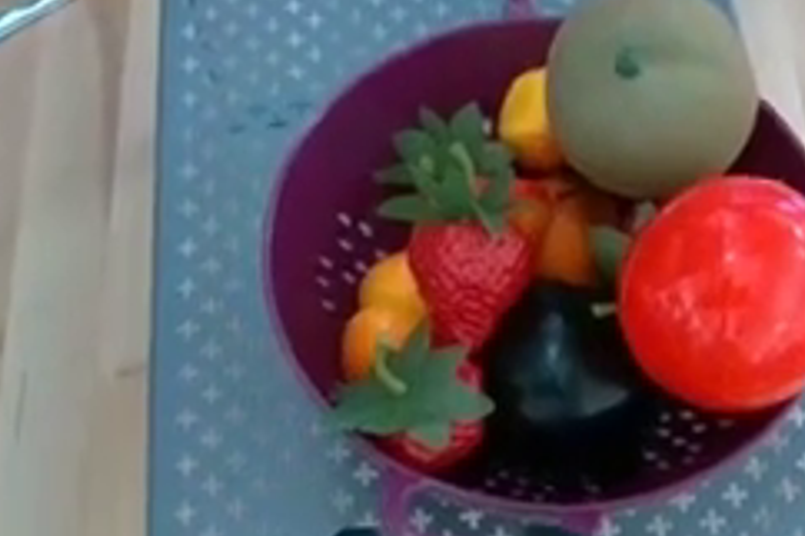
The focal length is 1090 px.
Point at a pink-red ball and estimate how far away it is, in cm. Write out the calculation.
Location: (730, 291)
Endpoints: (733, 174), (733, 414)
Size in pixels = 414 - 174 = 240 px
Actual size ≈ 5.5 cm
Depth = focal length · actual size / size in pixels = 1090 · 5.5 / 240 = 25.0 cm
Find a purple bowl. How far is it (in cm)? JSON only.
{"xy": [307, 274], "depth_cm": 31.1}
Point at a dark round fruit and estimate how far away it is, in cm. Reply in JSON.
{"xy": [560, 354], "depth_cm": 27.8}
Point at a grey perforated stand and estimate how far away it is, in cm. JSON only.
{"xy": [277, 8], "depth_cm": 41.3}
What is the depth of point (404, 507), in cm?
27.5
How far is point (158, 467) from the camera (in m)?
0.34
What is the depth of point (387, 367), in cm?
26.8
